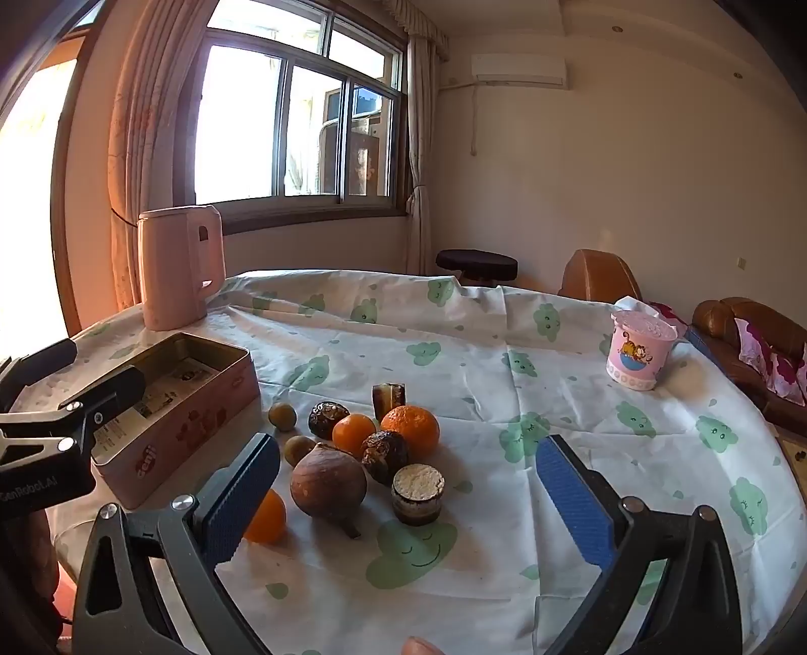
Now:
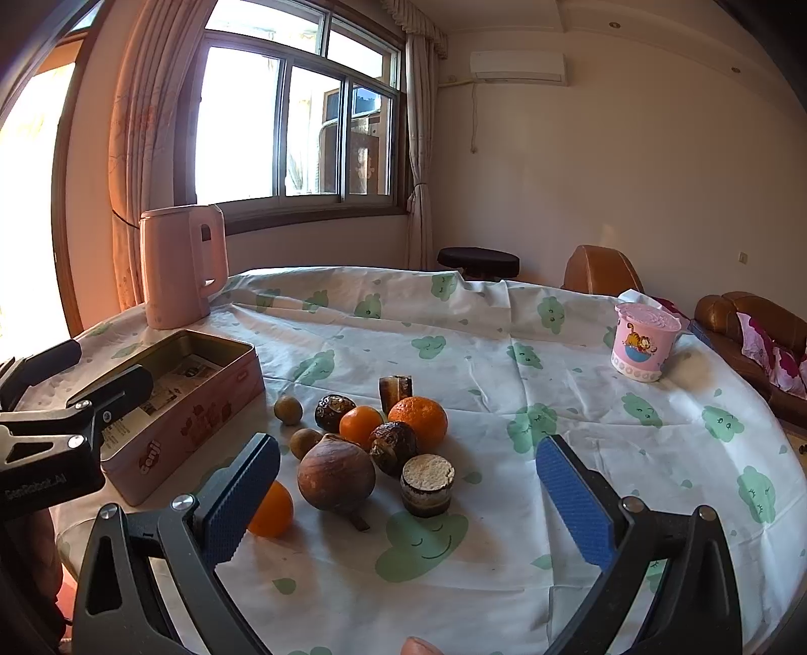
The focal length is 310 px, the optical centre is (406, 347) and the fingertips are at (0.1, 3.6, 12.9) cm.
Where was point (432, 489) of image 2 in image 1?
[422, 498]
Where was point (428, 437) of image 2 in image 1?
[420, 446]
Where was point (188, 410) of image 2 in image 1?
[184, 415]
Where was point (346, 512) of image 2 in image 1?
[338, 519]
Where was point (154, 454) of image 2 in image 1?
[150, 459]
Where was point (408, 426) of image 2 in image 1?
[400, 436]
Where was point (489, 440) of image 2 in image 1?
[481, 449]
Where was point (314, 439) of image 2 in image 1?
[307, 447]
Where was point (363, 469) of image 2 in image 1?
[354, 478]
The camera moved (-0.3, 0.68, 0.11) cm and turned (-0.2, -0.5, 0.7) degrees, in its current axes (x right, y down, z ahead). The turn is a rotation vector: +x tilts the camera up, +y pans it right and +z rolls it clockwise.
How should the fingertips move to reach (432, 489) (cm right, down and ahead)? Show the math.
Match in image 1: (422, 498)
Lens distortion: small
Corrected for the turn = (422, 498) rotated by (0.2, 0.5, -0.7) degrees = (427, 497)
Disparity in y = 497 - 489 = 8 px, too small to triangulate
Depth ≈ 17.0 cm
Right of the camera ≈ 1.5 cm
Down from the camera ≈ 8.4 cm
From the fingertips = (right, down, depth) - fingertips = (1.5, 8.4, 17.0) - (0.1, 3.6, 12.9) = (1.4, 4.8, 4.1) cm
Between the fingers? no
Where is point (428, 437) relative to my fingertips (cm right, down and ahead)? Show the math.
Match in image 1: (420, 446)
Lens distortion: small
Corrected for the turn = (420, 446) rotated by (0.2, 0.5, -0.7) degrees = (424, 445)
Disparity in y = 445 - 437 = 8 px, too small to triangulate
Depth ≈ 22.2 cm
Right of the camera ≈ 1.6 cm
Down from the camera ≈ 6.6 cm
From the fingertips = (right, down, depth) - fingertips = (1.6, 6.6, 22.2) - (0.1, 3.6, 12.9) = (1.5, 3.0, 9.3) cm
Between the fingers? no
